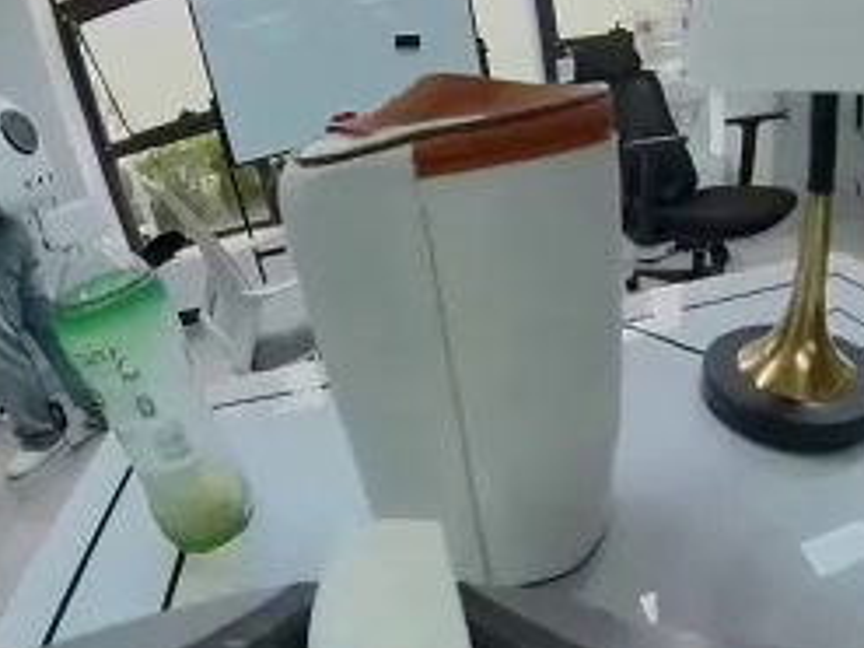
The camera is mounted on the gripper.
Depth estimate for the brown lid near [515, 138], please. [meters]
0.16 m.
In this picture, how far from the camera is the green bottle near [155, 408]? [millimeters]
275 mm.
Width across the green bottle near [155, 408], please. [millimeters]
53 mm.
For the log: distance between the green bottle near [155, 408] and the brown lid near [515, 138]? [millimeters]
224 mm.
